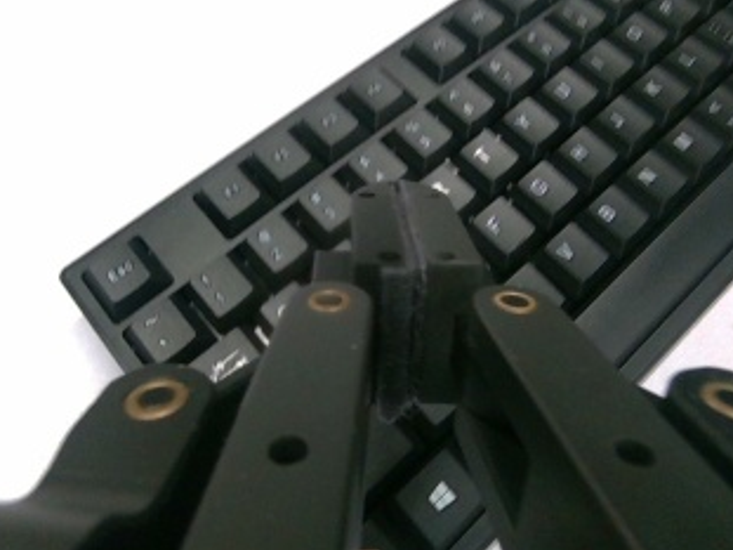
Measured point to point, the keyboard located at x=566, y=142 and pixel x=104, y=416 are 0.145 m apart.
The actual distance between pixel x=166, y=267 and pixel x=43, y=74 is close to 0.111 m.
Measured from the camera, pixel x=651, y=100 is 0.163 m away.
